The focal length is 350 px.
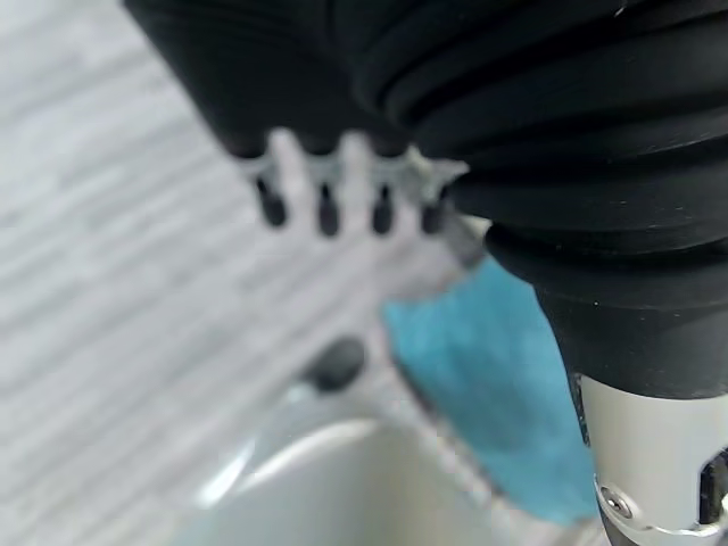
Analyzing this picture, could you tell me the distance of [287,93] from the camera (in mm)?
80

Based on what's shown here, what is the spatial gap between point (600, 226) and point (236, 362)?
60.2 cm

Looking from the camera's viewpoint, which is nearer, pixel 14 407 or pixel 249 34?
pixel 249 34

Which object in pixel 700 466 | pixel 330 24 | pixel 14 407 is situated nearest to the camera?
pixel 330 24

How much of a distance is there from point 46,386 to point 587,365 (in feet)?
2.326

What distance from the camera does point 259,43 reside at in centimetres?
6.8

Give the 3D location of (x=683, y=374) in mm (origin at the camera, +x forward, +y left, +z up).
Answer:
(100, -87, -23)

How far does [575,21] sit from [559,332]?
0.316 ft

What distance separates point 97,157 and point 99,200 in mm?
78

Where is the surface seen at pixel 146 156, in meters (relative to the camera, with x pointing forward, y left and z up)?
(0.620, 0.392, 0.238)

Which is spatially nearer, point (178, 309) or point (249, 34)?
point (249, 34)

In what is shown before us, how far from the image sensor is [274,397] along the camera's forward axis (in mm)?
593

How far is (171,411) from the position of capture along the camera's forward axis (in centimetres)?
56.2

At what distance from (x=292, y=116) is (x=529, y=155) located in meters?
0.056

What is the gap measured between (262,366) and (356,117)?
561mm

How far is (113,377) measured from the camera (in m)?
0.556

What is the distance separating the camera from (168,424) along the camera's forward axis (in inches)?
22.00

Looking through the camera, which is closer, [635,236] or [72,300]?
[635,236]

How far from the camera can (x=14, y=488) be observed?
1.655 ft

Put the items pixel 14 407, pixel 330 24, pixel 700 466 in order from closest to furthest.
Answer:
pixel 330 24
pixel 700 466
pixel 14 407

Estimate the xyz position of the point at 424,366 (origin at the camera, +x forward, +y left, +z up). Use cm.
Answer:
(55.6, -8.3, -11.5)

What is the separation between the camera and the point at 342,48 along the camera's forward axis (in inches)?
2.53

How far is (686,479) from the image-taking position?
0.437ft
